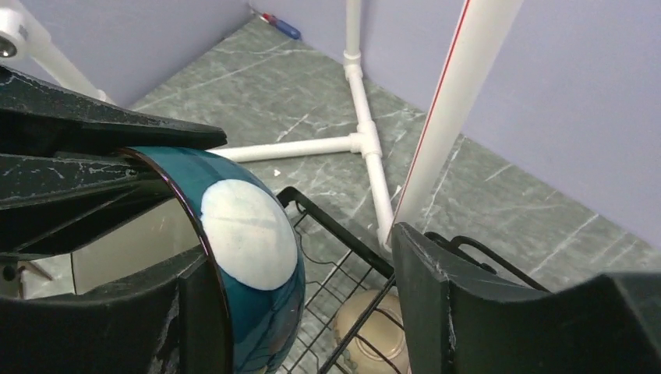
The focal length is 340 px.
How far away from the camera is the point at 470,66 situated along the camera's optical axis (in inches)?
7.11

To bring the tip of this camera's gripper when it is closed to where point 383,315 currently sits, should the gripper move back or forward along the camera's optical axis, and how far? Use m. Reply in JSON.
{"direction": "forward", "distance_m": 0.248}

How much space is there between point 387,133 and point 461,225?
0.678 feet

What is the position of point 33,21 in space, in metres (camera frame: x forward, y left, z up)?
(0.327, 0.296, 0.160)

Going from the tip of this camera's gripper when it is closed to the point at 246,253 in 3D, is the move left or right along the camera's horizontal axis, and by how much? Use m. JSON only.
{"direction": "left", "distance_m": 0.023}

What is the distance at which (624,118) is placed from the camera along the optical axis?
1.391 feet

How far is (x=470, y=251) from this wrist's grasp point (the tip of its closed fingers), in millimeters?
148

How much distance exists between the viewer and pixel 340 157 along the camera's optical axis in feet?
1.94

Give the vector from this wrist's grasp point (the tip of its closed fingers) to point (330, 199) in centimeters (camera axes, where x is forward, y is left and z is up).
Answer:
(40.5, 0.5, -0.4)

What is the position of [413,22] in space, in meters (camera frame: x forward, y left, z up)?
(0.529, -0.121, 0.257)

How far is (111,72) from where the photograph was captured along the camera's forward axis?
605 mm

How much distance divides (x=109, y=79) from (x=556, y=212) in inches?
31.81

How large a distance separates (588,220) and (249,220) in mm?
607

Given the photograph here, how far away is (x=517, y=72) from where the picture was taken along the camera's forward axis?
0.48 meters

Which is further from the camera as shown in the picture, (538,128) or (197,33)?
(197,33)

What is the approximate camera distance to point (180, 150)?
0.13 meters

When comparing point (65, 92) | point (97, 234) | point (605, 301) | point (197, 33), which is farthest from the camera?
point (197, 33)

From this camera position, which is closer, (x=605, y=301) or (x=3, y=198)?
(x=605, y=301)

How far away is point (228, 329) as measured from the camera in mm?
101

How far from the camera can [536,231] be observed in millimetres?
528

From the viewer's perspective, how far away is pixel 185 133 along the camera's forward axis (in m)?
0.14

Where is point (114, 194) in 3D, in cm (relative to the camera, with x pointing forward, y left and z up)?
(12.8, 8.5, -0.3)

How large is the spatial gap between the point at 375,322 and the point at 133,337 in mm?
368

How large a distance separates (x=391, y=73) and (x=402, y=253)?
1.894 feet

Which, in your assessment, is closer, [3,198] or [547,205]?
[3,198]

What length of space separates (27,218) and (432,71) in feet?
1.86

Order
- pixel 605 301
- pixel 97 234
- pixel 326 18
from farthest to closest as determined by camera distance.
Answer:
pixel 326 18
pixel 97 234
pixel 605 301
